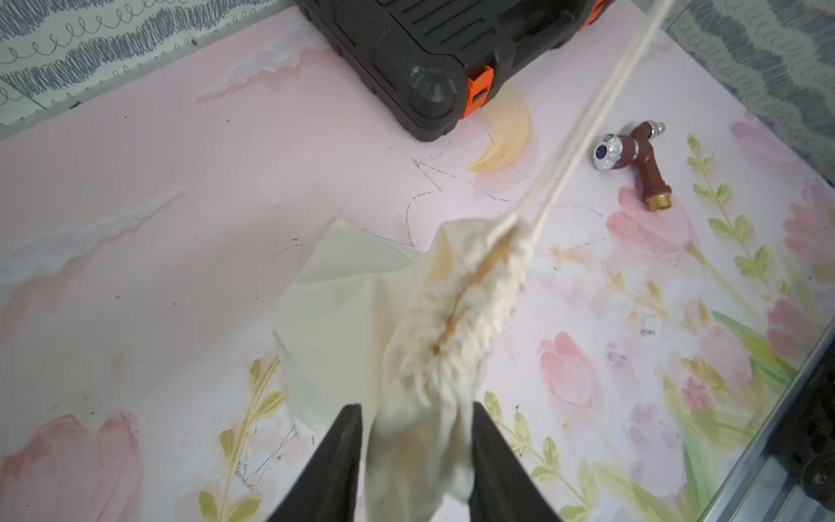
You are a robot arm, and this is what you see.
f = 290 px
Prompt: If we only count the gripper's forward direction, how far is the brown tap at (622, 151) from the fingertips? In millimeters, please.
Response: ~286 millimeters

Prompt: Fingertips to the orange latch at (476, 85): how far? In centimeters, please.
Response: ~31.2 centimeters

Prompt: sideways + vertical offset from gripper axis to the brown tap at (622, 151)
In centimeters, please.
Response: 24.1 centimeters right; 3.6 centimeters up

